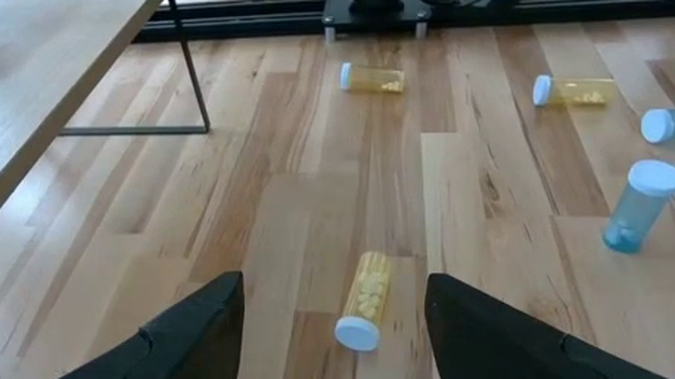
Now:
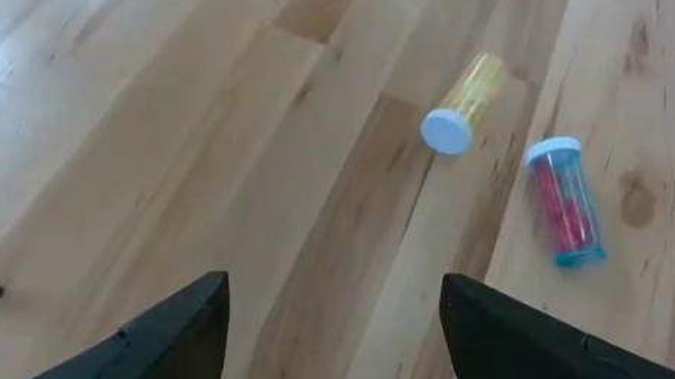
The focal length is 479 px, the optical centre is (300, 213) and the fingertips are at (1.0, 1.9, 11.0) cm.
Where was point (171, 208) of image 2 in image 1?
out of view
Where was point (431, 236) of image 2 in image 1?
out of view
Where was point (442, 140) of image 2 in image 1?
[357, 343]
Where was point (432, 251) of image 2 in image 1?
out of view
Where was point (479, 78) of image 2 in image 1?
[371, 272]
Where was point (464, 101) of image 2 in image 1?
[367, 294]
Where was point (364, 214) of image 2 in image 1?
out of view
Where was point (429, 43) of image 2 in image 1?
[323, 251]
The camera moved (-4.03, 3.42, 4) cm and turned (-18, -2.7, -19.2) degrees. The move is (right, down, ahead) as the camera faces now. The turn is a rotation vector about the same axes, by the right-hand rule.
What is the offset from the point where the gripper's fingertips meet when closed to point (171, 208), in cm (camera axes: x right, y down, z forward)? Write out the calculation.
In image 1: out of view, so can't triangulate
Estimated depth ≈ 24.1 cm
Right of the camera = (x - centre x) · depth / focal length = (171 - 300) · 24.1 / 479 = -6.5 cm
Down from the camera = (y - centre y) · depth / focal length = (208 - 213) · 24.1 / 479 = -0.3 cm
From the fingertips = (right, down, depth) - fingertips = (-6.5, -0.3, 24.1) - (1.0, 1.9, 11.0) = (-7.5, -2.2, 13.1) cm
Between the fingers? no
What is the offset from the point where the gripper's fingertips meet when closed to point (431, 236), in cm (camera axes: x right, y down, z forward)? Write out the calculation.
In image 1: out of view, so can't triangulate
Estimated depth ≈ 24.0 cm
Right of the camera = (x - centre x) · depth / focal length = (431 - 300) · 24.0 / 479 = 6.6 cm
Down from the camera = (y - centre y) · depth / focal length = (236 - 213) · 24.0 / 479 = 1.2 cm
From the fingertips = (right, down, depth) - fingertips = (6.6, 1.2, 24.0) - (1.0, 1.9, 11.0) = (5.6, -0.7, 13.0) cm
Between the fingers? no
